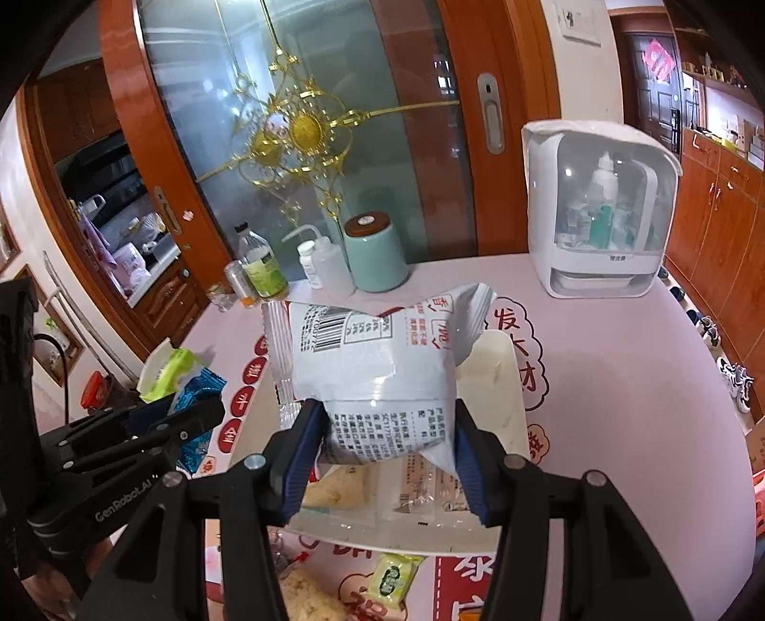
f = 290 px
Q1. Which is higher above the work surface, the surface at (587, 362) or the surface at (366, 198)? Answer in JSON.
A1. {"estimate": "surface at (366, 198)"}

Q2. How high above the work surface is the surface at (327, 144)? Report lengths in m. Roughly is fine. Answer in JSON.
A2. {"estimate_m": 0.28}

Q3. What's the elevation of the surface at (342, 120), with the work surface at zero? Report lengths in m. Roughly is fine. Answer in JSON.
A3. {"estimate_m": 0.32}

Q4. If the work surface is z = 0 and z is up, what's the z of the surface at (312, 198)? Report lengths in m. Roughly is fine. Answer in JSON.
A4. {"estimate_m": 0.18}

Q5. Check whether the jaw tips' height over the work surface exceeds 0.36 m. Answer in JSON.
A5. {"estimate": false}

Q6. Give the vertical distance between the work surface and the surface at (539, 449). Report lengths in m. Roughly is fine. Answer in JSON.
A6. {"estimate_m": 0.00}

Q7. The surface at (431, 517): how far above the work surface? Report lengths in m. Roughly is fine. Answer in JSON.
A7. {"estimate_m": 0.03}

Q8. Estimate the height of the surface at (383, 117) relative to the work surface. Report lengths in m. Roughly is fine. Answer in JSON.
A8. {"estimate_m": 0.31}

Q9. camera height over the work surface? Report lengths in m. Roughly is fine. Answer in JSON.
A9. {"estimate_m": 0.34}

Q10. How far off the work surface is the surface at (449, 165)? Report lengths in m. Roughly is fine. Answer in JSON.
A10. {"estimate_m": 0.19}

